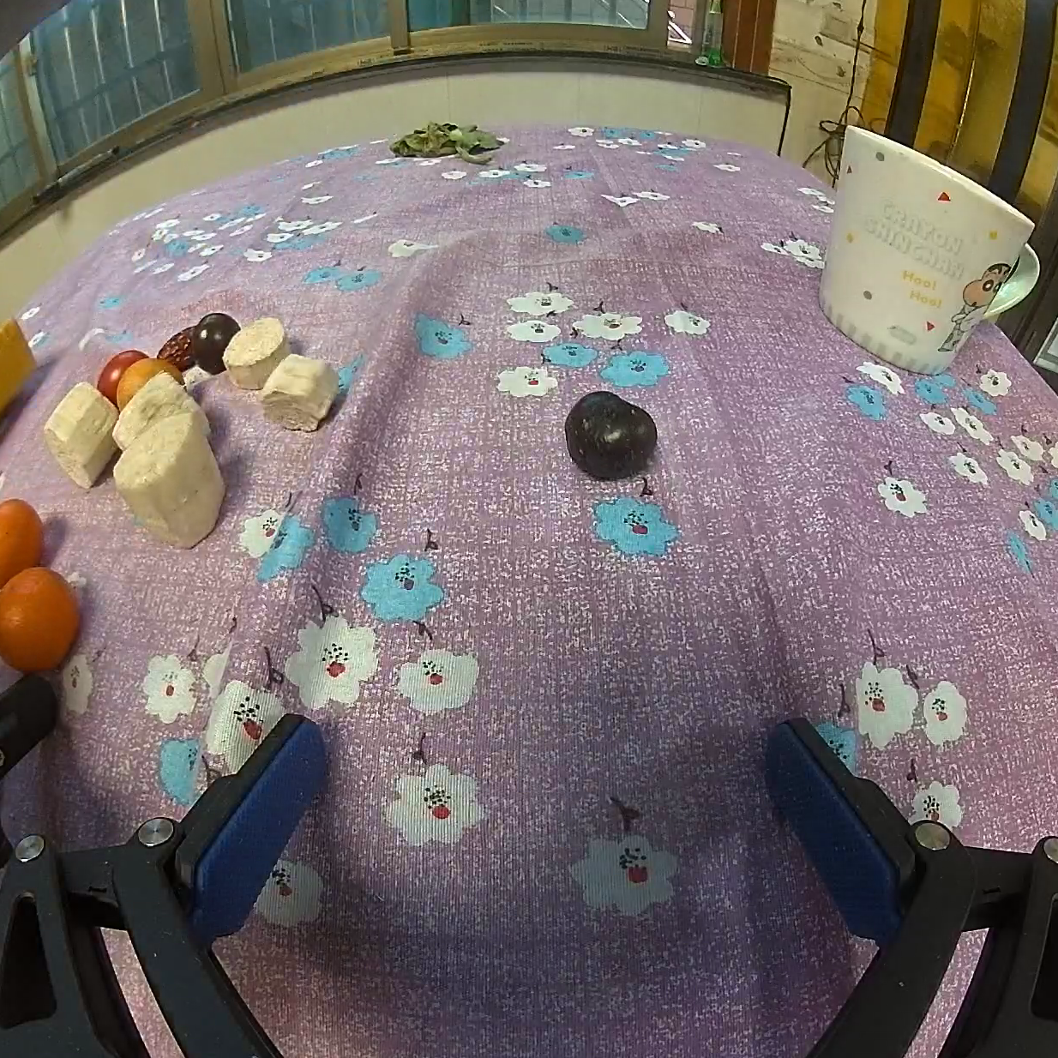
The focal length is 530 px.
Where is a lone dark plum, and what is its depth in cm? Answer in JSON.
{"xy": [610, 434], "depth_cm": 13.9}
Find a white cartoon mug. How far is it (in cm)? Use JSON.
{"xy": [916, 263], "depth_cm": 15.0}
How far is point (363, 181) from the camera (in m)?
0.346
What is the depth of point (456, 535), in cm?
14.0
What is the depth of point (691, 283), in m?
0.222
